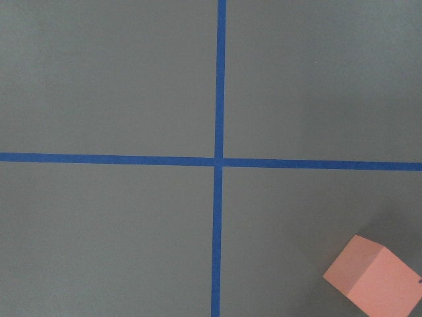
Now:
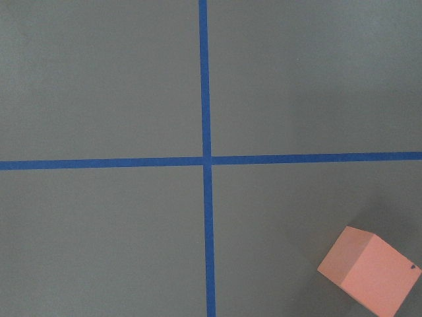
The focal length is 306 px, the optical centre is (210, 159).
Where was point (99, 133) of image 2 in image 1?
[112, 129]
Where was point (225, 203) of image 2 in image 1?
[234, 206]
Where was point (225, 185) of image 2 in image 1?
[235, 187]
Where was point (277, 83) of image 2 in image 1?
[293, 86]
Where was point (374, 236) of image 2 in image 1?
[383, 248]
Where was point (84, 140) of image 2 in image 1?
[96, 135]
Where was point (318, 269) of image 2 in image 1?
[324, 276]
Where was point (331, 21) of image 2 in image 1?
[353, 24]
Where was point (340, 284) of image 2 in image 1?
[346, 294]
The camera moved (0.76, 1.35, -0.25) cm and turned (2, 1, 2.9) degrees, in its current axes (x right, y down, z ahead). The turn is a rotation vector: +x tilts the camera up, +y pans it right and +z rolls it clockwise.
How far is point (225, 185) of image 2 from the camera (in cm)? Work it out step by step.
In image 1: (235, 187)
Lens distortion: small
With the camera's turn undone = (235, 187) rotated by (-2, -1, -2.9) degrees = (231, 197)
Disparity in y = 197 - 185 = 12 px
Pixels from centre = 197 - 159 = 38 px
Depth = (focal length · move down - pixels from centre · move ahead) / disparity = (306 · 1.35 - 38 · (-0.25)) / 12 = (413.1 - (-9.5)) / 12 = 422.6 / 12 = 35.2 cm
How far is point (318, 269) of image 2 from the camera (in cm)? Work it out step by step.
In image 1: (324, 276)
Lens distortion: small
With the camera's turn undone = (324, 276) rotated by (-2, -1, -2.9) degrees = (326, 282)
Disparity in y = 282 - 269 = 13 px
Pixels from centre = 282 - 159 = 123 px
Depth = (focal length · move down - pixels from centre · move ahead) / disparity = (306 · 1.35 - 123 · (-0.25)) / 13 = (413.1 - (-30.75)) / 13 = 443.85 / 13 = 34.1 cm
